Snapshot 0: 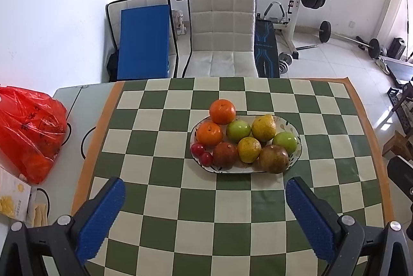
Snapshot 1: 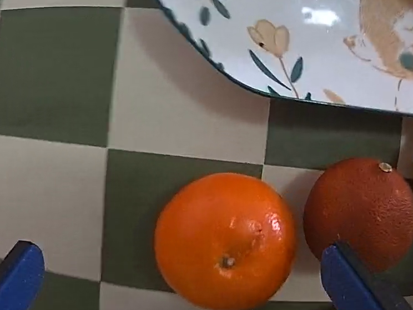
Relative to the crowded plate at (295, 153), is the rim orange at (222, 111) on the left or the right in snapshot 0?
left

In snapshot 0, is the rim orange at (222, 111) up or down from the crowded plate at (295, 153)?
up

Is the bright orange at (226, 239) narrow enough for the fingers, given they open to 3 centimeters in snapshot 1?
no

